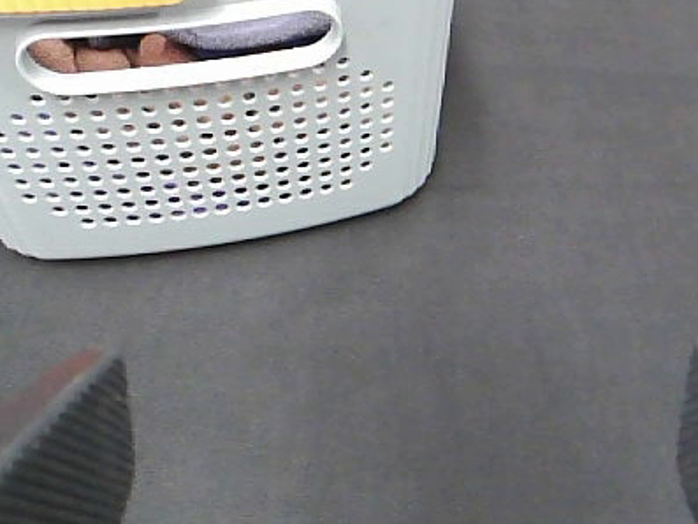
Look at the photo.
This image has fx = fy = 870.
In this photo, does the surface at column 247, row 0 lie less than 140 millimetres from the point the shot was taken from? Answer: Nope.
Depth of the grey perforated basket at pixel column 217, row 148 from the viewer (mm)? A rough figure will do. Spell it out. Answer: Three hundred eighty-four millimetres.
